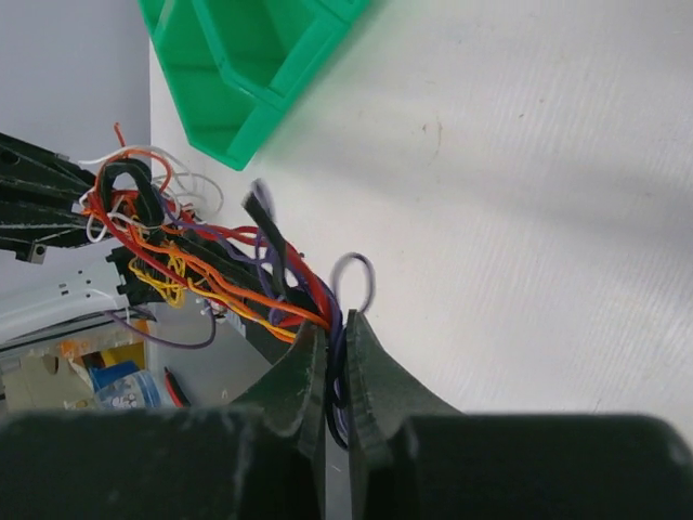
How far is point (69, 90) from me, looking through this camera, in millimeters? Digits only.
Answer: 777
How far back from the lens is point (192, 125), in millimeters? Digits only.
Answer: 547
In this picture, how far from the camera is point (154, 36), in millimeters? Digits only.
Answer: 557
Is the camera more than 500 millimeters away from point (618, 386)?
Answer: No.
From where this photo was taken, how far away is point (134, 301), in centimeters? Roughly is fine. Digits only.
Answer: 63
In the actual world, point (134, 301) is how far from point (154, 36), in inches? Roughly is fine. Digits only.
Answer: 13
